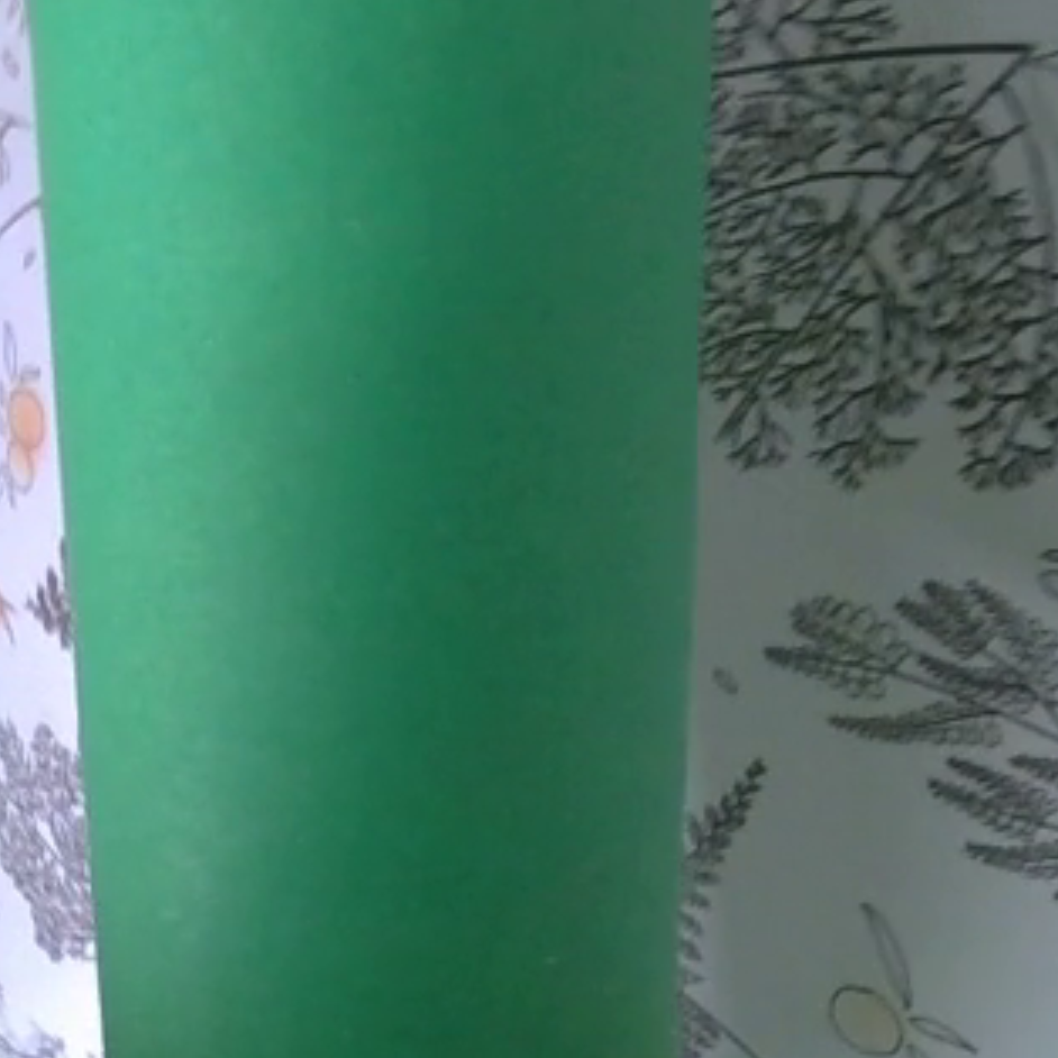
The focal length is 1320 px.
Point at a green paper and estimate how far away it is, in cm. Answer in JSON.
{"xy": [379, 72], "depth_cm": 5.5}
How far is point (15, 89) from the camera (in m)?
0.235
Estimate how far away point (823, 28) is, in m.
0.131
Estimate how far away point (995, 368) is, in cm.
12.5
